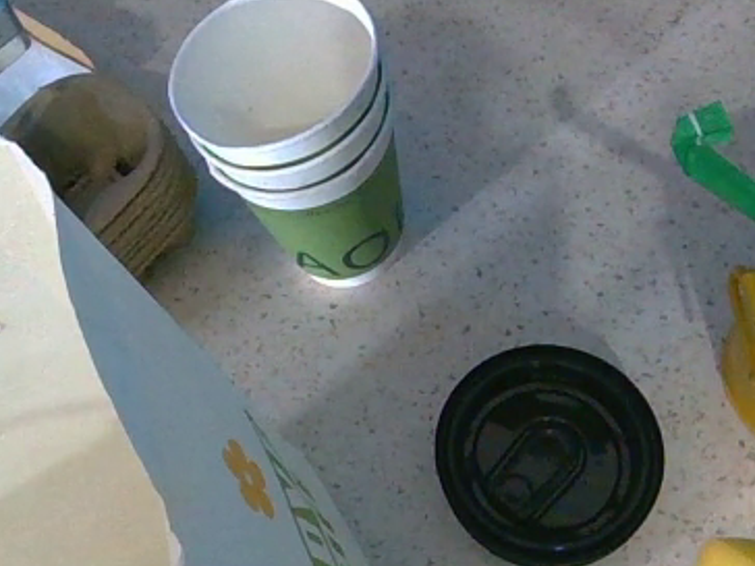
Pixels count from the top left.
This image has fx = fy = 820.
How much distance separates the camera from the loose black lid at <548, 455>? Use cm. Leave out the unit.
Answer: 34.2
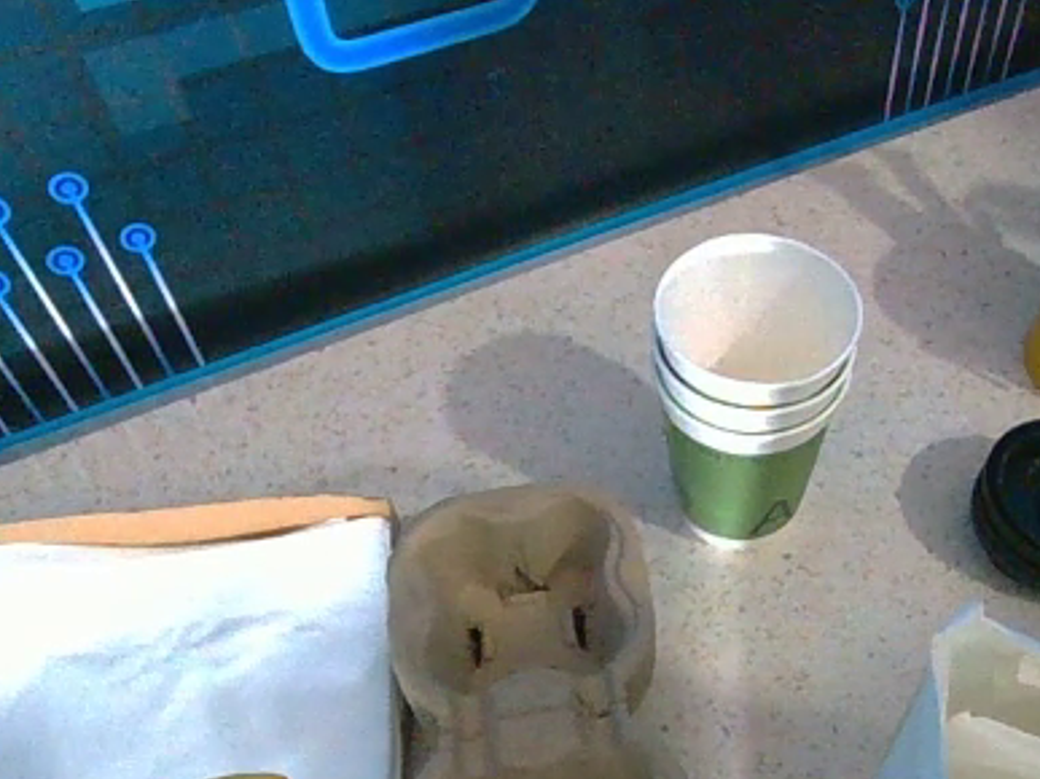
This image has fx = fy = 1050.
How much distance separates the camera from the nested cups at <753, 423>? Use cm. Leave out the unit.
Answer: 43.2
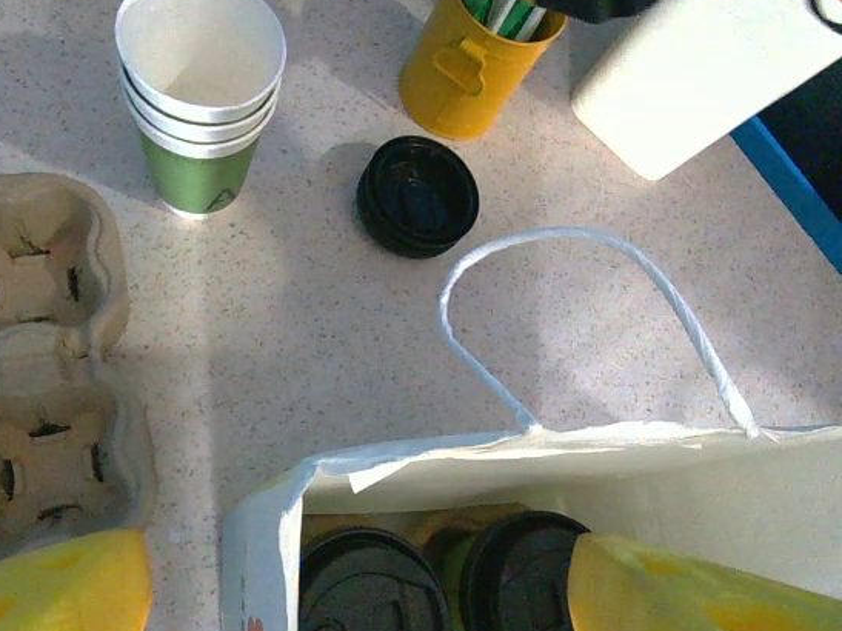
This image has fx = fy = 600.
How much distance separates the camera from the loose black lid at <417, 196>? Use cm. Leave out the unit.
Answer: 46.0
